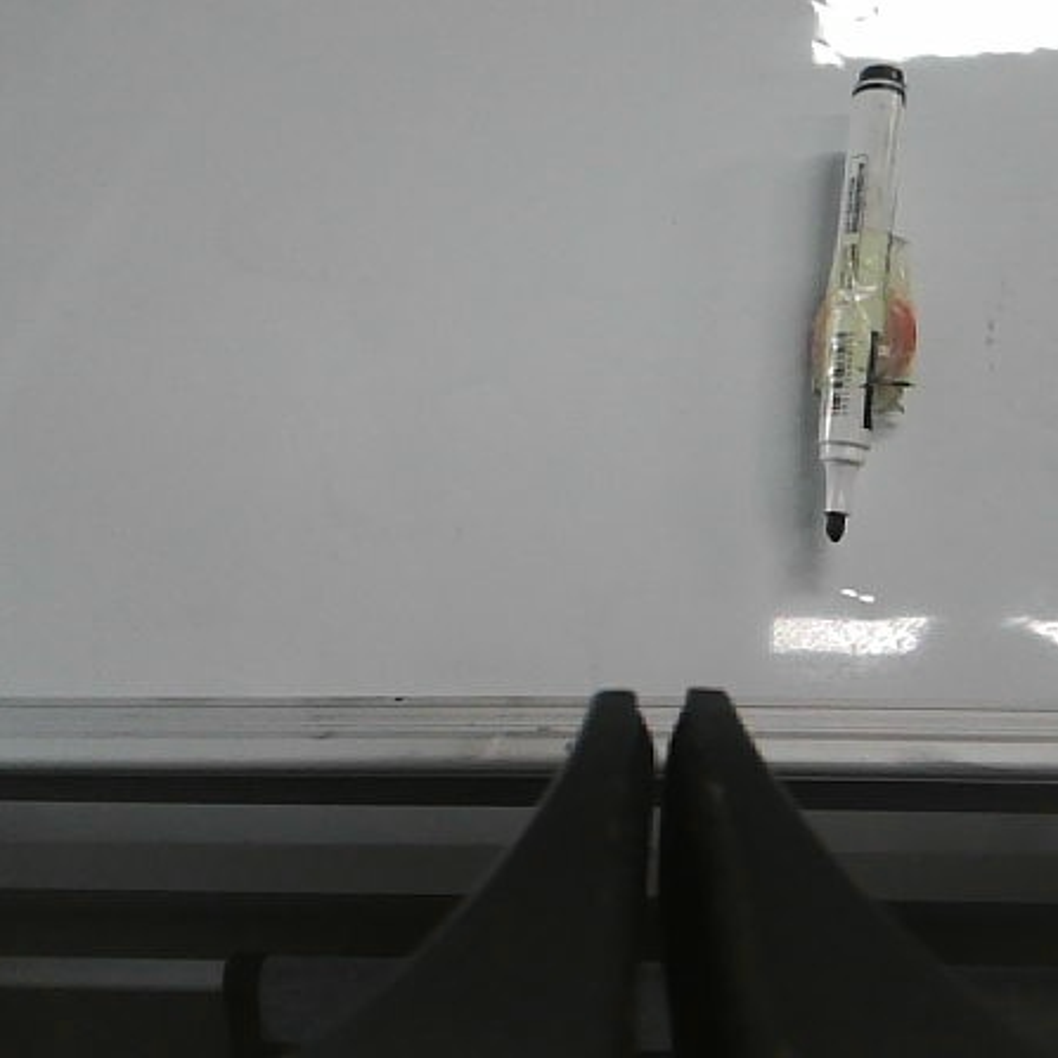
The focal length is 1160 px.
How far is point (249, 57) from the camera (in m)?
0.370
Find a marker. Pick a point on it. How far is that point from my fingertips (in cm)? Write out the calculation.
Where the fingertips would meet: pixel (657, 774), depth ≈ 11.6 cm
Marker: pixel (862, 334), depth ≈ 32.0 cm
Ahead = object depth - fingertip depth = 32.0 - 11.6 = 20.4 cm
Right of the fingertips ≈ 5.5 cm
Down from the fingertips ≈ -6.3 cm
Straight-line distance = sqrt(ahead^2 + right^2 + down^2) = sqrt(20.4^2 + 5.5^2 + (-6.3)^2) = 22.0 cm
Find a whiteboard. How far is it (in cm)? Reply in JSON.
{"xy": [363, 271], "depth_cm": 35.3}
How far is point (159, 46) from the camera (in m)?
0.371
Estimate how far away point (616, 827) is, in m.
0.086
